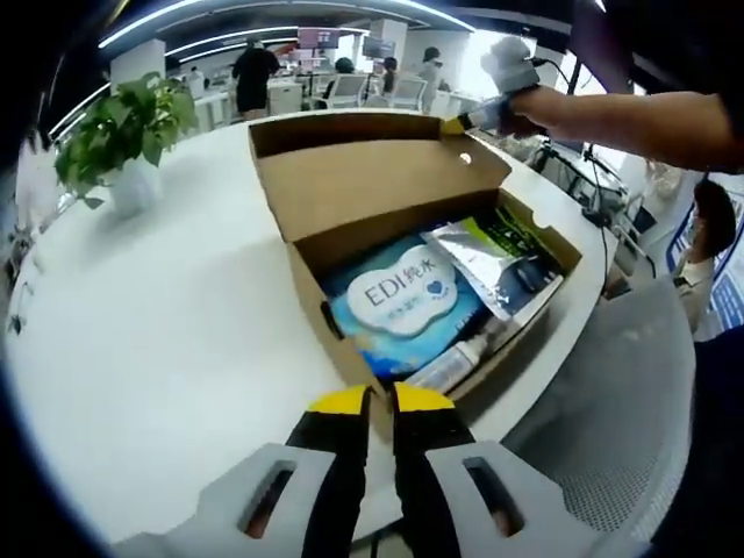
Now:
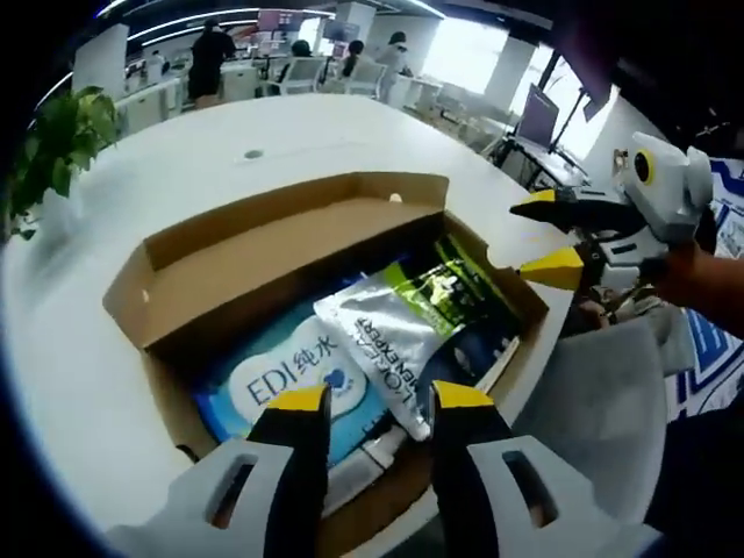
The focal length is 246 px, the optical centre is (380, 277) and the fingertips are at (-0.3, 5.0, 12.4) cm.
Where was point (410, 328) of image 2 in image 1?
[486, 254]
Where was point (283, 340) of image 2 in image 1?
[393, 260]
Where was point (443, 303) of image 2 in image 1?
[506, 244]
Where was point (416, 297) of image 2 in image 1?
[488, 238]
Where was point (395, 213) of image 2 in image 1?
[468, 179]
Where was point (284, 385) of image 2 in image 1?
[396, 290]
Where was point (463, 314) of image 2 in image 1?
[520, 252]
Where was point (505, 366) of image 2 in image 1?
[554, 290]
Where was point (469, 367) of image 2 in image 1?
[529, 283]
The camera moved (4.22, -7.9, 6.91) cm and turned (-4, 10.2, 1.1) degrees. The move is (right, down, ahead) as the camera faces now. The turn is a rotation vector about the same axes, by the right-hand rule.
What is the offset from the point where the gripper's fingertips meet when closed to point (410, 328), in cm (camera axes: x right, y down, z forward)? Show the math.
In image 1: (486, 254)
Lens distortion: small
Corrected for the turn = (486, 254) rotated by (4, -10.2, -1.1) degrees = (437, 237)
Shift in y = 237 - 328 = -91 px
Pixels from centre = 237 - 277 = -40 px
Depth = (focal length × move down - pixels from centre × move ahead) / shift = (246 × (-7.9) - (-40) × 6.91) / (-91) = (-1943.4 - (-276.4)) / (-91) = -1667 / (-91) = 18.3 cm
Right of the camera = (x - centre x) × depth / focal length = (410 - 380) × 18.3 / 246 = 2.2 cm
Down from the camera = (y - centre y) × depth / focal length = (328 - 277) × 18.3 / 246 = 3.8 cm
Offset = (right, down, depth) - fingertips = (2.2, 3.8, 18.3) - (-0.3, 5.0, 12.4) = (2.5, -1.2, 5.9) cm
Between the fingers? no
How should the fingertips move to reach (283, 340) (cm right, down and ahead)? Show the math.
In image 1: (393, 260)
Lens distortion: small
Corrected for the turn = (393, 260) rotated by (4, -10.2, -1.1) degrees = (348, 243)
Shift in y = 243 - 340 = -97 px
Pixels from centre = 243 - 277 = -34 px
Depth = (focal length × move down - pixels from centre × move ahead) / shift = (246 × (-7.9) - (-34) × 6.91) / (-97) = (-1943.4 - (-234.94)) / (-97) = -1708.46 / (-97) = 17.6 cm
Right of the camera ≈ -7.5 cm
Down from the camera ≈ 4.8 cm
Offset = (right, down, depth) - fingertips = (-7.5, 4.8, 17.6) - (-0.3, 5.0, 12.4) = (-7.2, -0.2, 5.2) cm
Between the fingers? no
